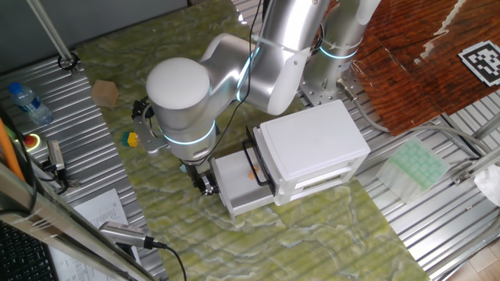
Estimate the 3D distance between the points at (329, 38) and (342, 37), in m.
0.043
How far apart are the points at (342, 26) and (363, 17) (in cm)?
6.2
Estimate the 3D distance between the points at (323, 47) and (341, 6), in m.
0.154
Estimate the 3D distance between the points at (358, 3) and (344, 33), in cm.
11.1
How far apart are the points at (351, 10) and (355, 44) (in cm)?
14.2
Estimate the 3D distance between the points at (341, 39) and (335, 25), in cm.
4.5
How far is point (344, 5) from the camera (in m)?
0.929
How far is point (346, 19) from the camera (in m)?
0.960
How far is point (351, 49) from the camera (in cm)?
105.7
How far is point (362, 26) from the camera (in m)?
0.981
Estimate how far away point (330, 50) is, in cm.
106.9
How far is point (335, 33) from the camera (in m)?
1.012
